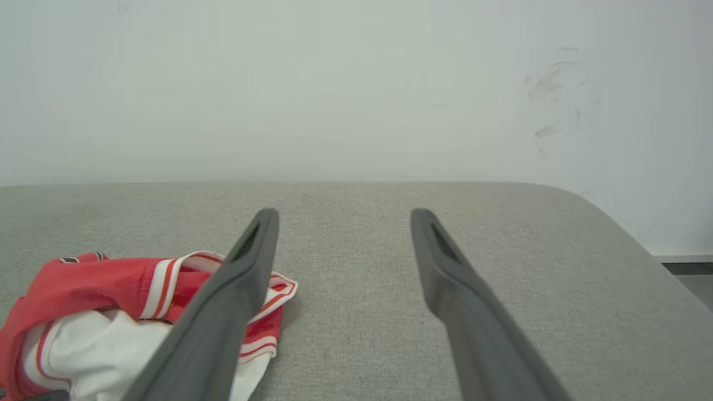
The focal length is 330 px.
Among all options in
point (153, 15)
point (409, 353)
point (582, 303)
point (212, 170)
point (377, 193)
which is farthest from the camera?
point (212, 170)

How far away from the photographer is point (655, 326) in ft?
0.923

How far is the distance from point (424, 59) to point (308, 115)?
0.751 ft

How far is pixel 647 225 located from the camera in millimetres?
750

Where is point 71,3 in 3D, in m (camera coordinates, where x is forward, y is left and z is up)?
(0.520, 0.491, 0.340)

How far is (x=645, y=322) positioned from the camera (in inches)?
11.22

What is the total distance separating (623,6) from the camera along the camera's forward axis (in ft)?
1.747

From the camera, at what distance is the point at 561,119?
0.625m

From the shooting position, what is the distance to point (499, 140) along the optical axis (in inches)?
25.44

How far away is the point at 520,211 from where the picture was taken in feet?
1.407

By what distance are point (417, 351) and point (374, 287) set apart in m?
0.069

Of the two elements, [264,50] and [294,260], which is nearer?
[294,260]

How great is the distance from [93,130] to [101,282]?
0.631m

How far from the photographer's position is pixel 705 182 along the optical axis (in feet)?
2.276

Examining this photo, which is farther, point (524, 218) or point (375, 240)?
point (524, 218)

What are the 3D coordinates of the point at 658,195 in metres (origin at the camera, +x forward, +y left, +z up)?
(0.709, -0.642, 0.012)

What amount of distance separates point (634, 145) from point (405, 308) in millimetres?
651

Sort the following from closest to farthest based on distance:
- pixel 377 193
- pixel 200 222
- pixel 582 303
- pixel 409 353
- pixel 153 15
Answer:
pixel 409 353
pixel 582 303
pixel 200 222
pixel 377 193
pixel 153 15

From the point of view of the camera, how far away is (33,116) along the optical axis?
0.618 metres

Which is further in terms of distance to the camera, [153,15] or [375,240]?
[153,15]

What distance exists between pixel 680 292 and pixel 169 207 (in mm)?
577

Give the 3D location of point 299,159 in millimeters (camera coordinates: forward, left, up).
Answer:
(666, 116, 83)

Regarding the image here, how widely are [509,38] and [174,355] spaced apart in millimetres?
650
